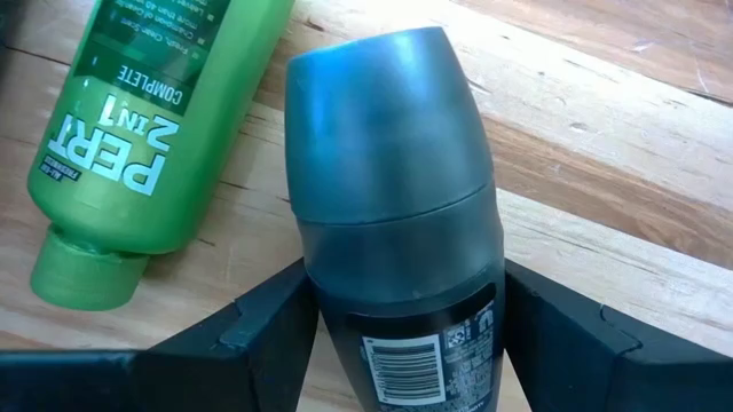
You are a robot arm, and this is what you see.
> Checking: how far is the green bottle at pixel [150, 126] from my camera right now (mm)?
83 millimetres
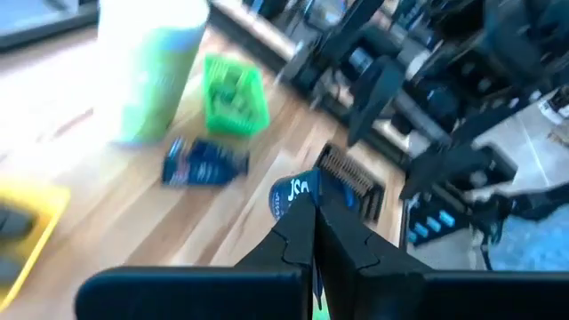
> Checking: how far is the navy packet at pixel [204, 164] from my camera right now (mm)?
452 millimetres
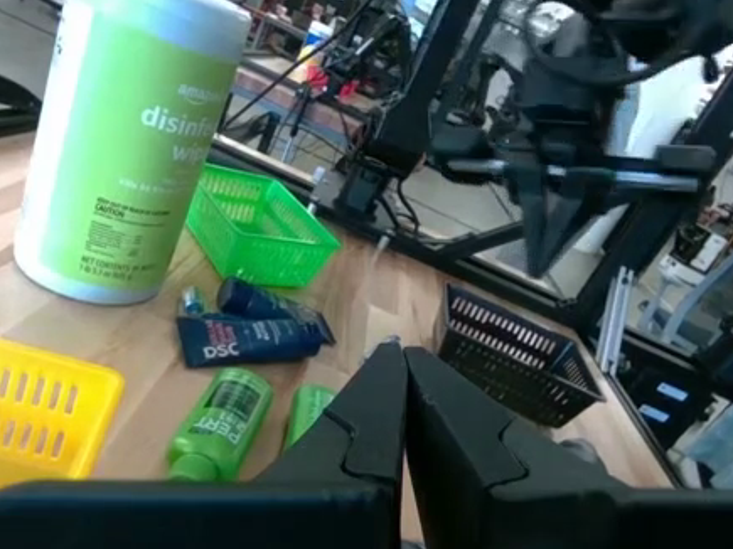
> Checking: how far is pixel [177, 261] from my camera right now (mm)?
482 millimetres
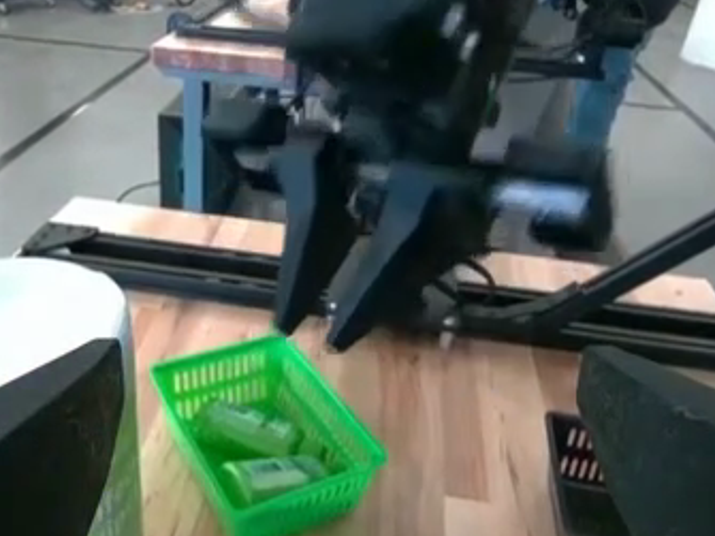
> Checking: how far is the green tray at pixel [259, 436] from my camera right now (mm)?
496 millimetres
